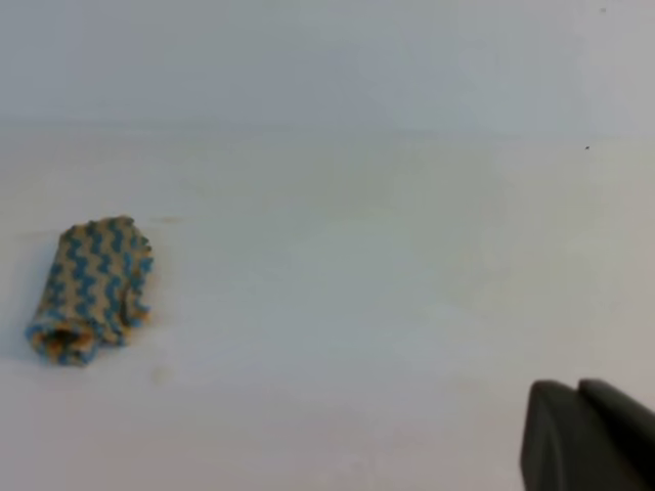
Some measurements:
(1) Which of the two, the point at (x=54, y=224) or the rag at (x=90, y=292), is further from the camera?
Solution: the point at (x=54, y=224)
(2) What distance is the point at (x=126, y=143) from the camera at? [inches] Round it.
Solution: 22in
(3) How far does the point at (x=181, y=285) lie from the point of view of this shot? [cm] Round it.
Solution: 41cm
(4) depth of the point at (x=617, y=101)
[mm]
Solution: 598mm
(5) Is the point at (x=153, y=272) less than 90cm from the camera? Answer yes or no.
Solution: yes
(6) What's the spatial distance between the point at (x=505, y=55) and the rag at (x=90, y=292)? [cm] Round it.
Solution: 42cm
